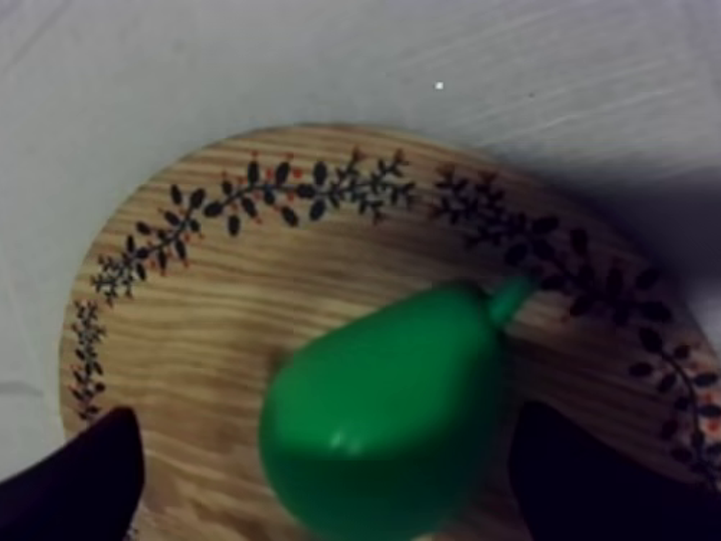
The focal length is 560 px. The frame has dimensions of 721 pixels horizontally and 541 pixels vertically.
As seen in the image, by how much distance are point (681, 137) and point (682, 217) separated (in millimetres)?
25

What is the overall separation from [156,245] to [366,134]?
0.102 m

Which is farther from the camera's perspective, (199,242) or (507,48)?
(199,242)

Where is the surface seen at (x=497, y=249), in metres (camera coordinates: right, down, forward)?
(0.042, -0.006, 0.166)

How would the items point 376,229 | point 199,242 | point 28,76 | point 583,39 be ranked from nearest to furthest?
1. point 583,39
2. point 376,229
3. point 199,242
4. point 28,76

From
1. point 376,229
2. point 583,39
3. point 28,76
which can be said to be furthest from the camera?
point 28,76

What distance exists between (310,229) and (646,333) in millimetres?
116

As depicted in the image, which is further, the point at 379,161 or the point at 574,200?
the point at 379,161

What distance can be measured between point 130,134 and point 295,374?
0.137 metres

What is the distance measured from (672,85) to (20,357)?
36.6cm

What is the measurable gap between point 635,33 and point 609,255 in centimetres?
6.8

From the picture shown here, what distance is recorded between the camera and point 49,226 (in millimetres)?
261

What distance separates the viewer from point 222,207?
20.0cm

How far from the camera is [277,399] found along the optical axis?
161mm

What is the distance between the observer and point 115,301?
0.770 feet

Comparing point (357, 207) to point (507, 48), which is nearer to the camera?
point (507, 48)

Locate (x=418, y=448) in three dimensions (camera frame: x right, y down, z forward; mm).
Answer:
(16, 49, 147)

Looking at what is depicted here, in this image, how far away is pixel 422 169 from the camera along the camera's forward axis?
16.8cm

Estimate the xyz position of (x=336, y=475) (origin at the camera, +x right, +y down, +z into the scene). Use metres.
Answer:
(-0.006, 0.058, 0.150)

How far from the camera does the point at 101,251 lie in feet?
0.751

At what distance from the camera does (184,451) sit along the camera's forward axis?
0.250 m

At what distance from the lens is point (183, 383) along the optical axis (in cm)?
23.9

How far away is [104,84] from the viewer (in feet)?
0.733
